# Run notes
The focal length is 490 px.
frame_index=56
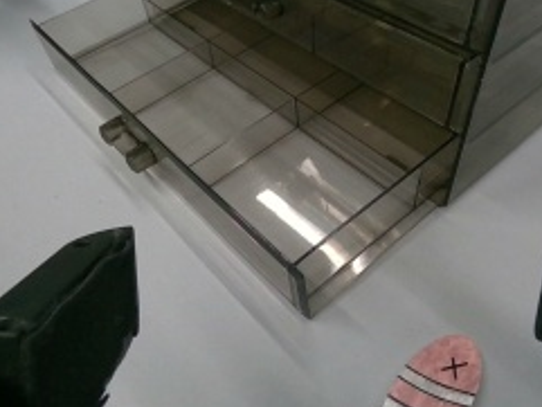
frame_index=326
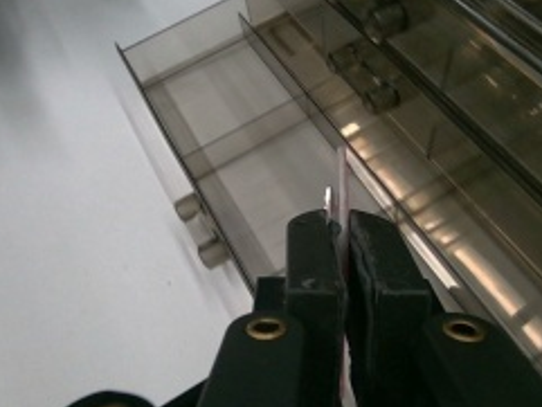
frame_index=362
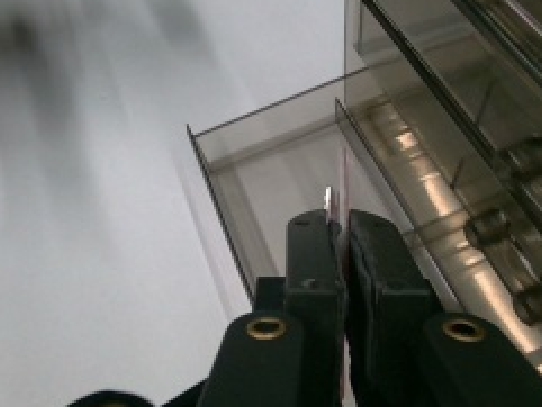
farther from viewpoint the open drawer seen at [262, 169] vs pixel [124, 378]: The open drawer seen at [262, 169]
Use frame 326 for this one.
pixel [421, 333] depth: 0.069 m
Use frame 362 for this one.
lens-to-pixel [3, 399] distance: 0.192 m
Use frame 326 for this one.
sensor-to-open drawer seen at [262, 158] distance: 0.236 m
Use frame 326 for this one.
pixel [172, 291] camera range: 0.209 m
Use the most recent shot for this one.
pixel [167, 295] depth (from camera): 0.205 m
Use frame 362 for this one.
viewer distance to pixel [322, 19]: 0.280 m
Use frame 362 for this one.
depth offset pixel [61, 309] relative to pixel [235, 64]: -0.062 m
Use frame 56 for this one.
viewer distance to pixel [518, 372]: 0.158 m
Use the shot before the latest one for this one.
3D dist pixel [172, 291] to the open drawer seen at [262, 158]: 0.075 m
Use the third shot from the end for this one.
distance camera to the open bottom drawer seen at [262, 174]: 0.226 m
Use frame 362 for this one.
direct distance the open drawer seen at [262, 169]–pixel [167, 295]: 0.071 m
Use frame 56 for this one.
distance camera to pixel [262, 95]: 0.260 m
